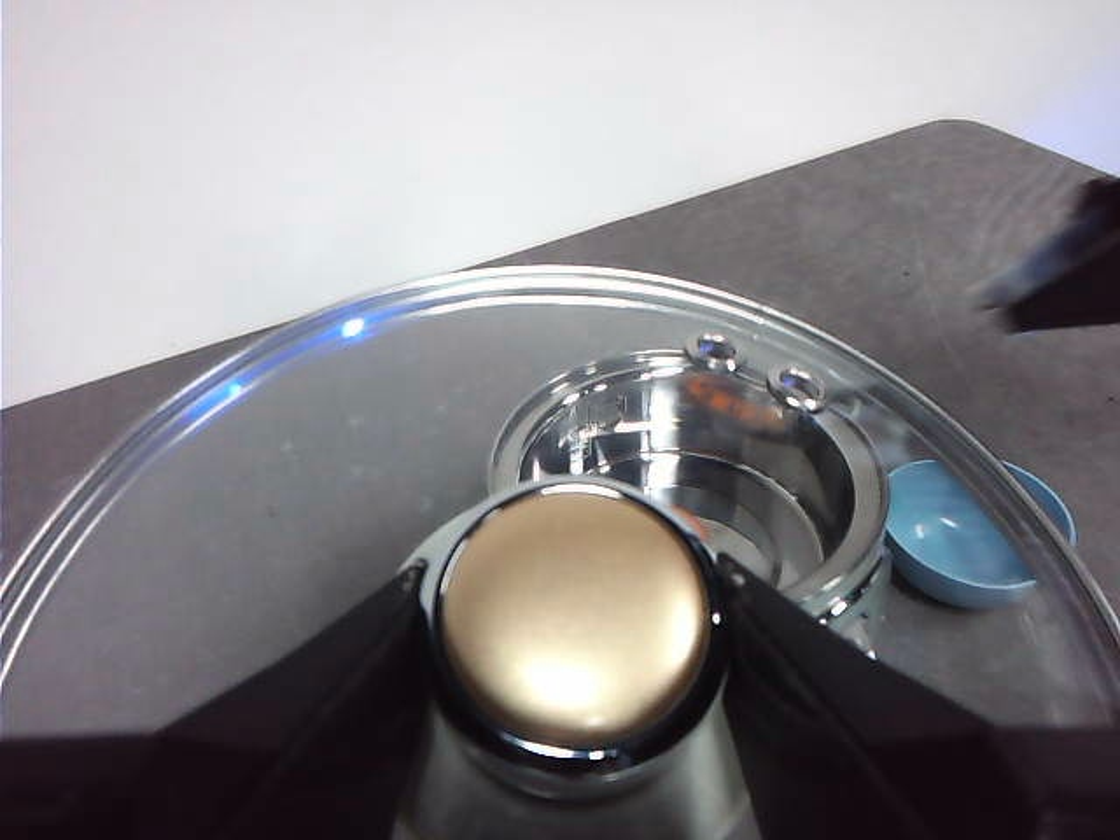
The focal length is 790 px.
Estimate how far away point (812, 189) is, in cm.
100.5
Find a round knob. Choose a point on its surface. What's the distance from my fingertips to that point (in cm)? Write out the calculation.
Where the fingertips would meet: pixel (572, 581), depth ≈ 13.3 cm
Round knob: pixel (573, 602), depth ≈ 10.5 cm
Ahead = object depth − fingertip depth = 10.5 − 13.3 = -2.8 cm
Right of the fingertips ≈ 0.0 cm
Down from the fingertips ≈ -0.3 cm
Distance = √(ahead² + right² + down²) = √((-2.8)² + 0.0² + (-0.3)²) = 2.8 cm
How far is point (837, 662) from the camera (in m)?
0.093
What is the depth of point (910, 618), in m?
0.537
